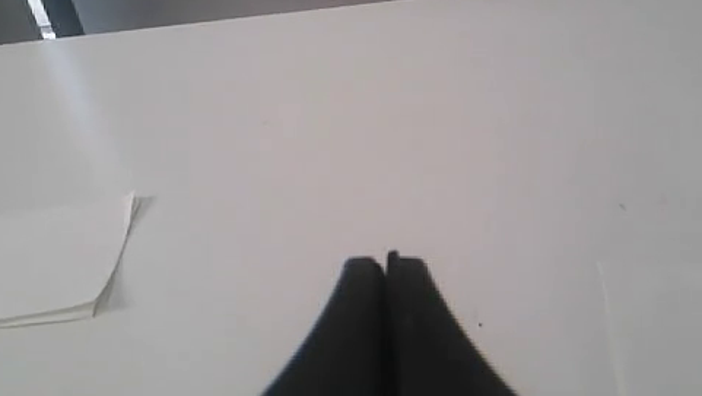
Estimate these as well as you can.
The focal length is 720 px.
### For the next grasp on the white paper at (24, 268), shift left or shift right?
left

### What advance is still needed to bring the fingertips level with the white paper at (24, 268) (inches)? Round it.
roughly 11 in

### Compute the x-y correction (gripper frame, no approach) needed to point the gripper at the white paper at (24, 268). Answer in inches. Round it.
9 in to the left, 7 in down

